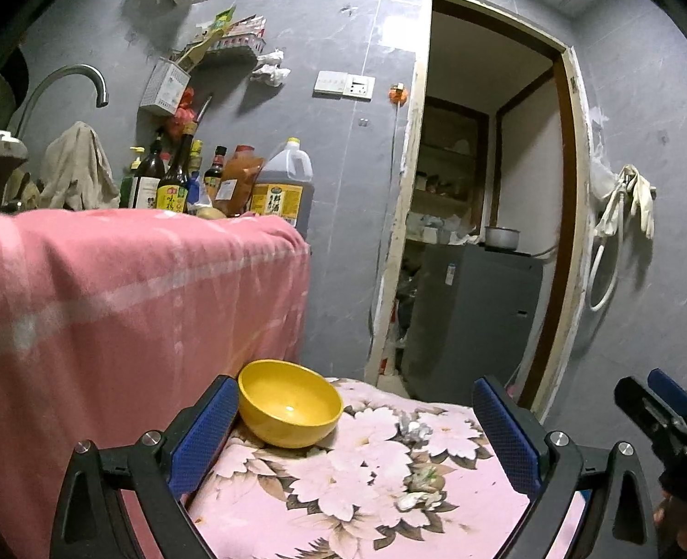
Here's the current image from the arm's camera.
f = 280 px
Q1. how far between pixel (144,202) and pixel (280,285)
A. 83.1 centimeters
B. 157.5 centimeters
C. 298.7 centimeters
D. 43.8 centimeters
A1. D

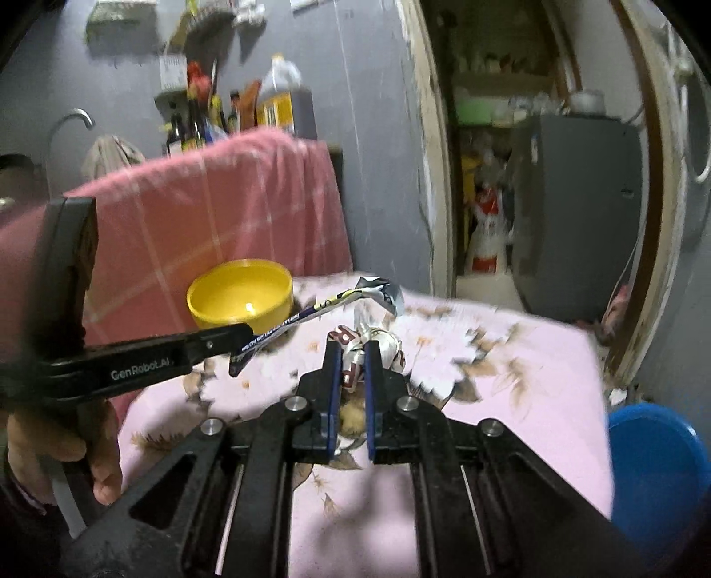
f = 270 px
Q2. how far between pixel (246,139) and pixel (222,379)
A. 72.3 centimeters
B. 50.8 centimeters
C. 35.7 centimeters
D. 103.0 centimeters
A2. C

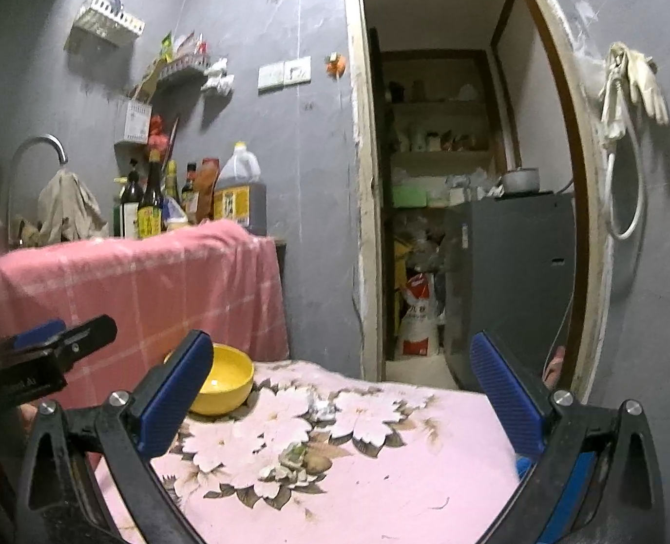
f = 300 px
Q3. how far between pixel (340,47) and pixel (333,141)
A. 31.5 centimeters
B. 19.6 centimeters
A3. A

